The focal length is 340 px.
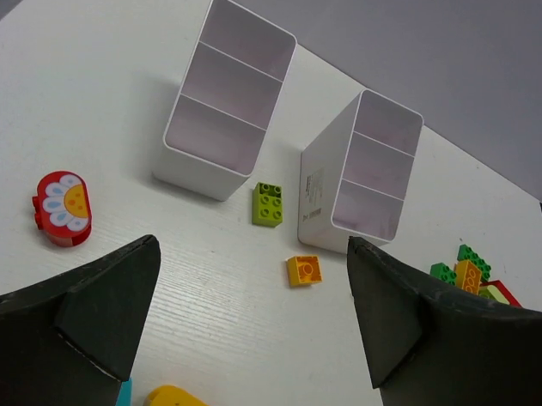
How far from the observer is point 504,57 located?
52.8cm

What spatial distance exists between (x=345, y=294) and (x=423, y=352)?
0.364 m

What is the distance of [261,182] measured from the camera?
41.1 cm

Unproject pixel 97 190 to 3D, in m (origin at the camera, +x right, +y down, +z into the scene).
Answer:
(-0.176, -0.013, 0.337)

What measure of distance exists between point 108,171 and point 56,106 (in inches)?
3.50

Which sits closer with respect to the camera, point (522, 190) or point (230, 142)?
point (230, 142)

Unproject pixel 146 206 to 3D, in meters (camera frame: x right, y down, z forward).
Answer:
(-0.132, 0.004, 0.354)

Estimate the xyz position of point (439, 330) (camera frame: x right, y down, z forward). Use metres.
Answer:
(0.035, 0.027, 0.070)

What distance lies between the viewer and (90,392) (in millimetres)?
91

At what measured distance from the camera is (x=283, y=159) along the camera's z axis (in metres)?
0.466

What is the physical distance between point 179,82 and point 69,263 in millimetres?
258

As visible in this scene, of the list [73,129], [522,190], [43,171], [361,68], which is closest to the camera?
[43,171]

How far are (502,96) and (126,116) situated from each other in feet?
1.978

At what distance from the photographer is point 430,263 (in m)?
0.523

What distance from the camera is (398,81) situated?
60.0 cm

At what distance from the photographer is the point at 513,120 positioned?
0.617 metres

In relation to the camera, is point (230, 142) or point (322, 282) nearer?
point (230, 142)

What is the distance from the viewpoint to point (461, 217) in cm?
60.6

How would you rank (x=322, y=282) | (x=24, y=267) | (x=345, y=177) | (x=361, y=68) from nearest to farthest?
(x=24, y=267)
(x=322, y=282)
(x=345, y=177)
(x=361, y=68)

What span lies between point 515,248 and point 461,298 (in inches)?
27.99

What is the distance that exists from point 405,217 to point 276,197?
0.805 ft

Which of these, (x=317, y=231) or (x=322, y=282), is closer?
(x=317, y=231)

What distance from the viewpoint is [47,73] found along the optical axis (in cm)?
36.0
